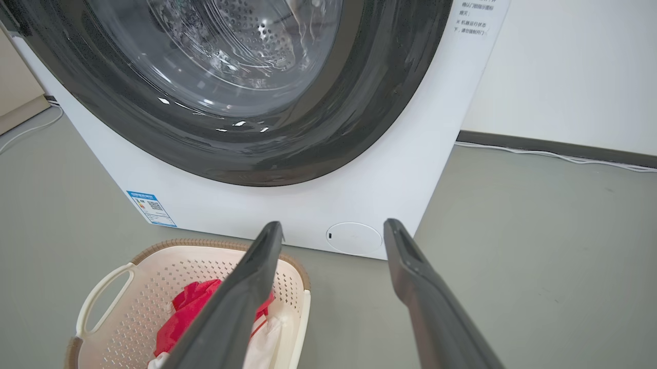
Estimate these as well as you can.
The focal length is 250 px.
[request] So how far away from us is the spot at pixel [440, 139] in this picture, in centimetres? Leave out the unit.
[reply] 29.6
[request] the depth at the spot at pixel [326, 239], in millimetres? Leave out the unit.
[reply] 507
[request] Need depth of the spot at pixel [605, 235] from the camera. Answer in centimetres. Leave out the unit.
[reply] 55.0
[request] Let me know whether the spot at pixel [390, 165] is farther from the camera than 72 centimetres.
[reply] no
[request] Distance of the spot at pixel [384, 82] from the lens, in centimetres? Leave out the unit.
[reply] 23.9
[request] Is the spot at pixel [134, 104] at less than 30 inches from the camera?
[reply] yes
